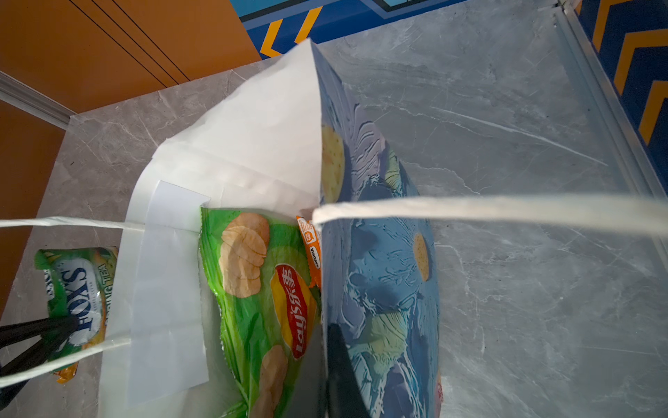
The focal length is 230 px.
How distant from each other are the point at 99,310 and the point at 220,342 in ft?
0.761

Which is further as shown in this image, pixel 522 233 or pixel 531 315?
pixel 522 233

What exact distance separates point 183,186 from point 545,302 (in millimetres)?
400

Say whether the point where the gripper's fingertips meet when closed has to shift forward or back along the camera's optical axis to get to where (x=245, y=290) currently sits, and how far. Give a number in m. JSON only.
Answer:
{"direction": "forward", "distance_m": 0.085}

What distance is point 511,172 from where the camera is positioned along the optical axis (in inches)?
12.90

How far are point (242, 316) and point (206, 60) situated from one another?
1.893 ft

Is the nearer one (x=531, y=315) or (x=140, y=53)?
(x=531, y=315)

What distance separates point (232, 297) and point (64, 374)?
0.473 meters

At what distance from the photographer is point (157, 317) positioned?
0.162 metres

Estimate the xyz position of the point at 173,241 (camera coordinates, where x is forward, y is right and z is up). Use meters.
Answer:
(0.182, -0.118, -0.029)

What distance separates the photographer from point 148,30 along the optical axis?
47.9 cm

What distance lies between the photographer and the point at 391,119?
0.399 m

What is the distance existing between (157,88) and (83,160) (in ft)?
0.805

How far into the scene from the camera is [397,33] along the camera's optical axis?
44.9 centimetres

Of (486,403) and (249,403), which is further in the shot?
(486,403)

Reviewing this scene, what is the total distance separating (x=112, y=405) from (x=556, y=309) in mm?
417

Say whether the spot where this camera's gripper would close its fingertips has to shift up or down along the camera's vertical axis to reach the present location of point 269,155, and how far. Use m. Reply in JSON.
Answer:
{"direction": "up", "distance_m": 0.082}

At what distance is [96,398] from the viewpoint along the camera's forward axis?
1.281 ft

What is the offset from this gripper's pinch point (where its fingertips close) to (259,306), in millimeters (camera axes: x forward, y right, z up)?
(86, -50, -24)

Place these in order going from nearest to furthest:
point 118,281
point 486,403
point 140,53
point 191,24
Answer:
point 118,281, point 486,403, point 191,24, point 140,53

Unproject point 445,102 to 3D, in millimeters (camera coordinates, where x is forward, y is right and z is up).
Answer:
(383, 195, 151)

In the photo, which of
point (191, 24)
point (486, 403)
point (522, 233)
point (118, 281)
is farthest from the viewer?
point (191, 24)

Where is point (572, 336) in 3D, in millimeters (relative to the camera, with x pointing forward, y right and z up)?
(263, 277, -141)

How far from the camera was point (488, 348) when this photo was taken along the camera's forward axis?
278 millimetres

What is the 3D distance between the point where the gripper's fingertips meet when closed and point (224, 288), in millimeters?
108

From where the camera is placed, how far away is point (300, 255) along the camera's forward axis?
0.710 feet

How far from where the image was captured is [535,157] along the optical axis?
1.067 ft
